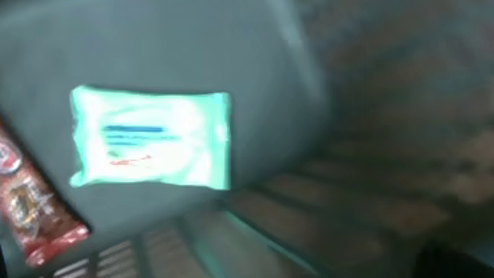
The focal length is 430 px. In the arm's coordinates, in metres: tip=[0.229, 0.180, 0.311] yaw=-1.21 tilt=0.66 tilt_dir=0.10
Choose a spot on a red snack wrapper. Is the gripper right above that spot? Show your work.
Red snack wrapper: pixel (48, 229)
Going straight down, the gripper lands at: (136, 206)
Gap right in the image ~ -0.071 m
Gap up in the image ~ -0.018 m
Image right, in the arm's axes = (cos(yaw), sin(yaw)) = (cos(-1.21), sin(-1.21)) = (0.353, -0.936)
Image up, in the arm's axes = (-sin(yaw), cos(yaw)) = (0.936, 0.353)
Move = gap right * image right + gap up * image up = -0.071 * (0.353, -0.936) + (-0.018) * (0.936, 0.353) = (-0.042, 0.060) m
New position = tip + move = (0.229, 0.180) + (-0.042, 0.060) = (0.187, 0.240) m
Length of the move = sqrt((-0.042)**2 + 0.060**2) = 0.073 m
Lined up (within 0.02 m)? 0.073 >= 0.02, so no
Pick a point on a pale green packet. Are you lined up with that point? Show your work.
Pale green packet: pixel (148, 136)
Going straight down, the gripper lands at: (136, 206)
Gap right in the image ~ 0.007 m
Gap up in the image ~ 0.060 m
Image right, in the arm's axes = (cos(yaw), sin(yaw)) = (cos(-1.21), sin(-1.21)) = (0.353, -0.936)
Image up, in the arm's axes = (-sin(yaw), cos(yaw)) = (0.936, 0.353)
Move = gap right * image right + gap up * image up = 0.007 * (0.353, -0.936) + 0.060 * (0.936, 0.353) = (0.059, 0.015) m
New position = tip + move = (0.229, 0.180) + (0.059, 0.015) = (0.288, 0.195) m
Length of the move = sqrt(0.059**2 + 0.015**2) = 0.061 m
Lined up (within 0.02 m)? 0.061 >= 0.02, so no
